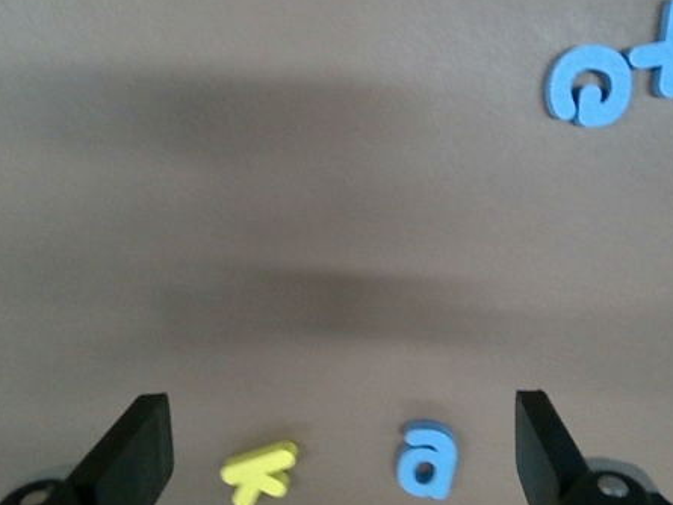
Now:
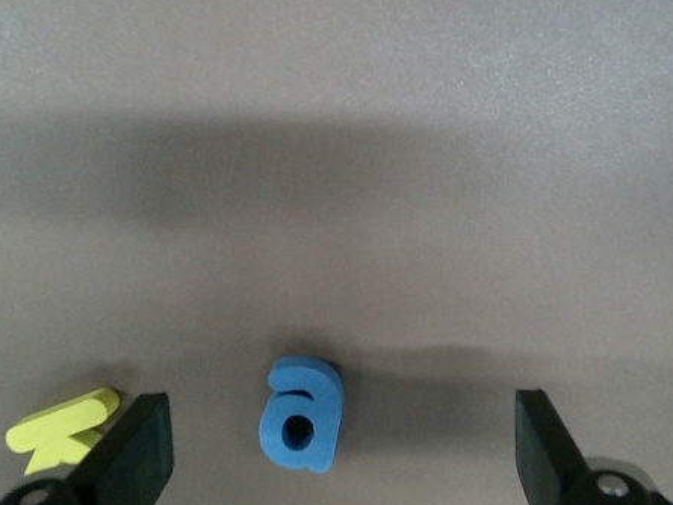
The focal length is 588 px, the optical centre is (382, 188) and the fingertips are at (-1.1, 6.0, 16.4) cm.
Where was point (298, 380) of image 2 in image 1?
[426, 438]
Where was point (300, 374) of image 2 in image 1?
[427, 434]
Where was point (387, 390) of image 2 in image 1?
[486, 444]
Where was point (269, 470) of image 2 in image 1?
[402, 496]
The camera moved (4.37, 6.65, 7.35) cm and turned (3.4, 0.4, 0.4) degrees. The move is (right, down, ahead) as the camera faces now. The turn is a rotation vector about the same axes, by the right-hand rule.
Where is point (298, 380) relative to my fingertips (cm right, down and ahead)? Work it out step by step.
Match in image 1: (426, 438)
Lens distortion: small
Without the rotation = (426, 438) rotated by (-3.4, -0.4, -0.4) degrees = (425, 480)
Disparity in x = 425 - 298 = 127 px
Pixels from centre = 425 - 382 = 43 px
Depth = (focal length * move right - pixels from centre * move ahead) / disparity = (588 * 4.37 - 43 * 7.35) / 127 = (2569.56 - 316.05) / 127 = 2253.51 / 127 = 17.7 cm
Right of the camera = (x - centre x) * depth / focal length = (298 - 382) * 17.7 / 588 = -2.5 cm
Down from the camera = (y - centre y) * depth / focal length = (380 - 188) * 17.7 / 588 = 5.8 cm
Offset = (right, down, depth) - fingertips = (-2.5, 5.8, 17.7) - (-1.1, 6.0, 16.4) = (-1.4, -0.2, 1.3) cm
Is that point where the fingertips would close? maybe
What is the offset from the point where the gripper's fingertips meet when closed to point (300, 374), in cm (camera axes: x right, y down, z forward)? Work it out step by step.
Match in image 1: (427, 434)
Lens distortion: small
Without the rotation = (427, 434) rotated by (-3.4, -0.4, -0.4) degrees = (426, 476)
Disparity in x = 426 - 300 = 126 px
Pixels from centre = 426 - 382 = 44 px
Depth = (focal length * move right - pixels from centre * move ahead) / disparity = (588 * 4.37 - 44 * 7.35) / 126 = (2569.56 - 323.4) / 126 = 2246.16 / 126 = 17.8 cm
Right of the camera = (x - centre x) * depth / focal length = (300 - 382) * 17.8 / 588 = -2.5 cm
Down from the camera = (y - centre y) * depth / focal length = (374 - 188) * 17.8 / 588 = 5.6 cm
Offset = (right, down, depth) - fingertips = (-2.5, 5.6, 17.8) - (-1.1, 6.0, 16.4) = (-1.4, -0.4, 1.4) cm
Is that point where the fingertips would close? no
